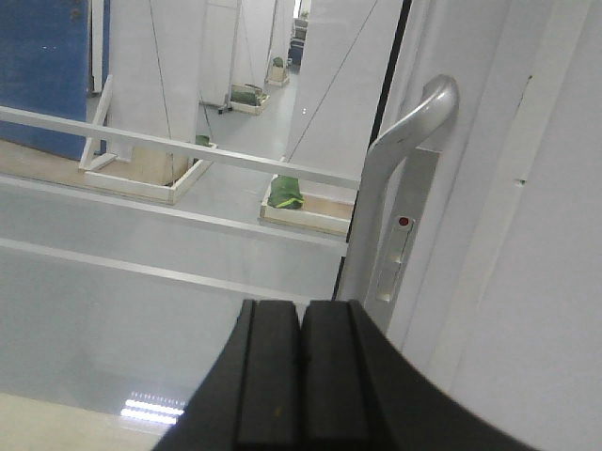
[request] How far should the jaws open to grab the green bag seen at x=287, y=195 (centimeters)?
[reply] Roughly 2.9cm
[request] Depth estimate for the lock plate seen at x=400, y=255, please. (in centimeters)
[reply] Roughly 42.6cm
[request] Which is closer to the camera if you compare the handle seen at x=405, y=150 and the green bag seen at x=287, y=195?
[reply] The handle
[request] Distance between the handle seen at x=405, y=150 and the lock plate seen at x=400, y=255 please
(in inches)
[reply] Roughly 4.6in
